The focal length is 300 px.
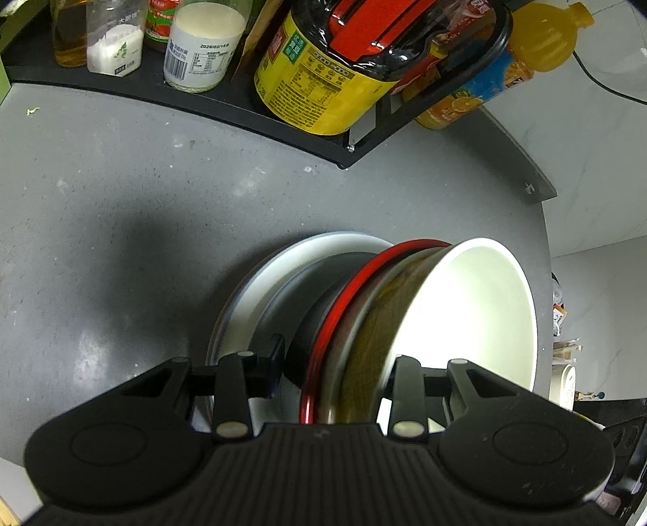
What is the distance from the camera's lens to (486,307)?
7.26 inches

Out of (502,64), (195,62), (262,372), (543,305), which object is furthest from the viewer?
(543,305)

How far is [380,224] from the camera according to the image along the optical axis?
0.28 m

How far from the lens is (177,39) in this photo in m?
0.14

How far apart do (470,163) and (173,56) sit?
1.341ft

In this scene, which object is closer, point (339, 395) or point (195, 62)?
point (339, 395)

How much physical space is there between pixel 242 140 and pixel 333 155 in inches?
3.06

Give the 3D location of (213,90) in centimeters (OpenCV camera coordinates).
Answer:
(-8.6, -14.5, 20.2)

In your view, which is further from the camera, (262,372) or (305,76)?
(305,76)

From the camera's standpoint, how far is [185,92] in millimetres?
180

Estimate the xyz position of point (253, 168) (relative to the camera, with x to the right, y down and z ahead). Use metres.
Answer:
(-0.051, -0.078, 0.220)

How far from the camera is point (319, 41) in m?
0.14

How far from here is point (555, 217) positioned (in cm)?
64.9

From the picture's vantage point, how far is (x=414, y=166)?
0.32 m

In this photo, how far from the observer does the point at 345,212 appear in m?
0.26

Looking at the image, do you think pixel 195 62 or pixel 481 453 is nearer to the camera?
pixel 481 453

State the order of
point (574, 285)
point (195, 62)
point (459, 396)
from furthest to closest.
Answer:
point (574, 285), point (195, 62), point (459, 396)

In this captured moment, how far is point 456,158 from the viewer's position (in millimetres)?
374

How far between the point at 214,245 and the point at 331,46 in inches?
5.88

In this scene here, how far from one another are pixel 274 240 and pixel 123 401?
16.9 cm

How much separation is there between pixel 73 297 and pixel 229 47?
0.641ft

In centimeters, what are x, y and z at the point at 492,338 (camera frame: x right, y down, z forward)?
(12.2, 4.8, 18.5)

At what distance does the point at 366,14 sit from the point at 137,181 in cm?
17.8
